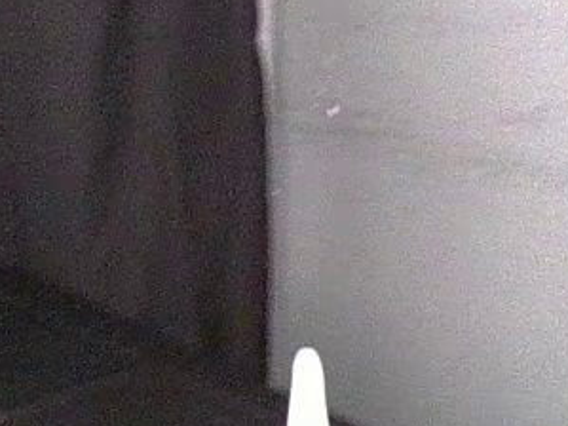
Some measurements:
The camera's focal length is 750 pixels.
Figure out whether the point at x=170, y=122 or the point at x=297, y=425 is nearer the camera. the point at x=297, y=425
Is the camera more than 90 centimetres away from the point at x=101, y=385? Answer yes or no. no
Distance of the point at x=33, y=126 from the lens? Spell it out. eighty-five centimetres
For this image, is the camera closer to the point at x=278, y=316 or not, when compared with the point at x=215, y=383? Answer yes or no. no
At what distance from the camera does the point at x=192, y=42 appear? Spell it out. eighty-nine centimetres
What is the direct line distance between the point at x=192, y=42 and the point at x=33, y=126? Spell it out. twenty-one centimetres
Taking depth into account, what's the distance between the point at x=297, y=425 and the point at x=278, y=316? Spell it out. eighty-six centimetres
